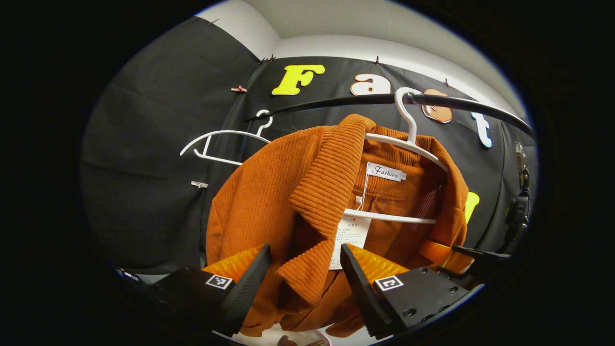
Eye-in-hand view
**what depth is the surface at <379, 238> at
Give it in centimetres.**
approx. 17.8 cm

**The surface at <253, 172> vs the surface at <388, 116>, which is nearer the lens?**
the surface at <253, 172>

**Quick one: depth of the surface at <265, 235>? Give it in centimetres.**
approx. 13.3 cm

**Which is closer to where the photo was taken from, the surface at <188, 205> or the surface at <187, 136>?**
the surface at <187, 136>

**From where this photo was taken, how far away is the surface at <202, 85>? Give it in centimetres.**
approx. 61.0 cm

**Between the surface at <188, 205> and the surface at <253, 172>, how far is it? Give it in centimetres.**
approx. 95.2 cm

